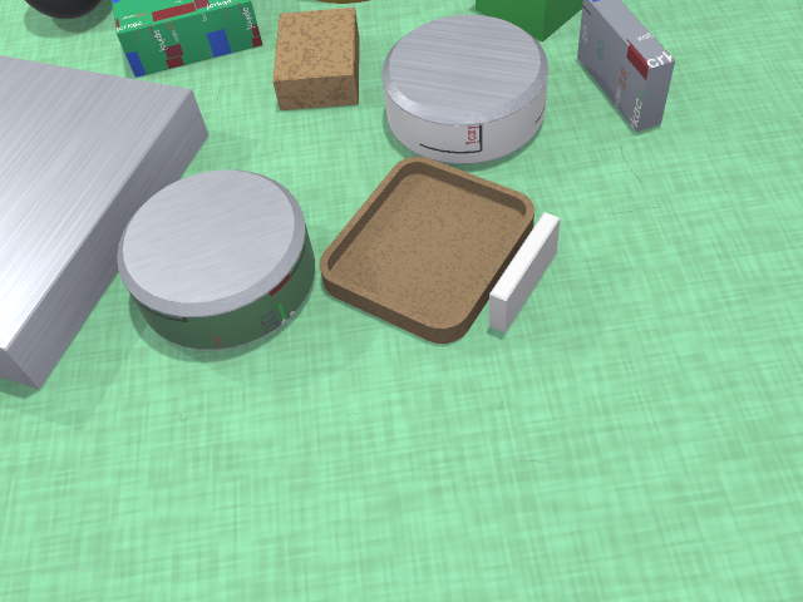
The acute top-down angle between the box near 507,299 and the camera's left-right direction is 58°.
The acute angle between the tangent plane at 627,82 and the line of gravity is 0°.
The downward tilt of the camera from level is 54°.
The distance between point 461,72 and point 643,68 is 9 cm.
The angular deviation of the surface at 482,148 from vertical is 0°.
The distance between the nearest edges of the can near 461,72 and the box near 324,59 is 2 cm.
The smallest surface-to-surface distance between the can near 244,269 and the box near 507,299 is 8 cm.
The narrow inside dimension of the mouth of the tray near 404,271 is 7 cm.
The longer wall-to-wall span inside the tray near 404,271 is 8 cm.
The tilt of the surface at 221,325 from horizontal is 90°.
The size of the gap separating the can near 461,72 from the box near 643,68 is 3 cm.
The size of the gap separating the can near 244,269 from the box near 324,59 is 8 cm.
